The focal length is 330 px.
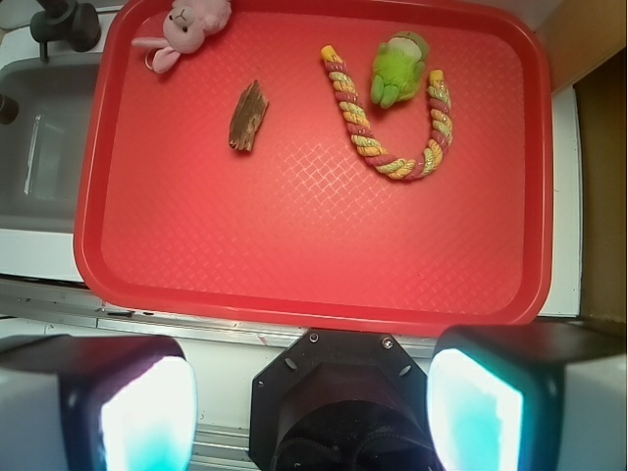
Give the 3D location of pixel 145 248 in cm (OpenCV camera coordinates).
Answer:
(-13.6, 0.8, 28.6)

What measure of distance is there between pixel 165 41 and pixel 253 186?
6.15 inches

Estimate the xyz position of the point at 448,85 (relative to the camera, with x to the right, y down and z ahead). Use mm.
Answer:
(137, -141, 286)

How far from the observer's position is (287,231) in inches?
11.15

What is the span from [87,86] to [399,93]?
29.5 cm

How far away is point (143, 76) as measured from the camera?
0.297 metres

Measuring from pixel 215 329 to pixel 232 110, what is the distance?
0.196m

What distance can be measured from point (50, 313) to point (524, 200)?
447 millimetres

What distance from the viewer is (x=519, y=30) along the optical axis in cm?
27.8

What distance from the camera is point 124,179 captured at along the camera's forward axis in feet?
0.955

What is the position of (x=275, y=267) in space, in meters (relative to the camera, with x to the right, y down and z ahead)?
(-0.020, 0.023, 0.282)

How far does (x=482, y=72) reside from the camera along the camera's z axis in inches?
11.29

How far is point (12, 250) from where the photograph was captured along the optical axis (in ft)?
0.963

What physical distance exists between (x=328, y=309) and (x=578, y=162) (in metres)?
0.276

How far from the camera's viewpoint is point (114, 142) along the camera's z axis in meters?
0.294

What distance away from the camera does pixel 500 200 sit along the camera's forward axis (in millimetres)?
279

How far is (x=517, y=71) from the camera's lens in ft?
0.939

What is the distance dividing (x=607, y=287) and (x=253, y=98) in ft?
1.158
